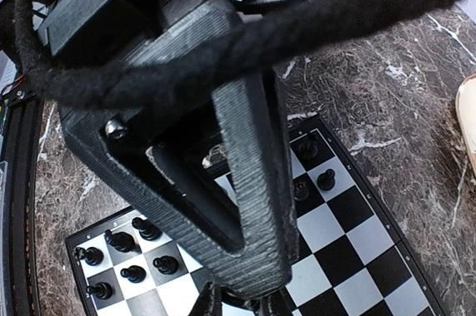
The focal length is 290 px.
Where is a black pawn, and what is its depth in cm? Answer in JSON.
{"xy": [149, 232], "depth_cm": 22.3}
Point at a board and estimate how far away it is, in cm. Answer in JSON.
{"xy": [358, 292], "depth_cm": 19.2}
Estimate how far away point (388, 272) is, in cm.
19.6
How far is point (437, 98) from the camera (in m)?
0.282
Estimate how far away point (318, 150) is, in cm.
25.1
